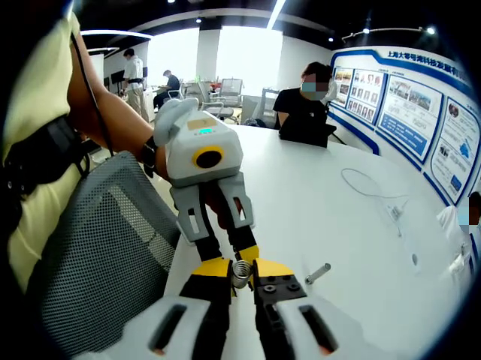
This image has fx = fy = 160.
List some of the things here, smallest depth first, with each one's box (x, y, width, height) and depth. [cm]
1. silver metal bolt: [305, 262, 26, 23]; 19.3 cm
2. black wristwatch: [141, 136, 17, 42]; 20.7 cm
3. gray mesh chair: [198, 82, 39, 40]; 236.9 cm
4. blue white display board: [333, 68, 20, 39]; 263.9 cm
5. gray mesh chair: [219, 79, 24, 28]; 293.5 cm
6. gray mesh chair: [164, 79, 20, 23]; 328.6 cm

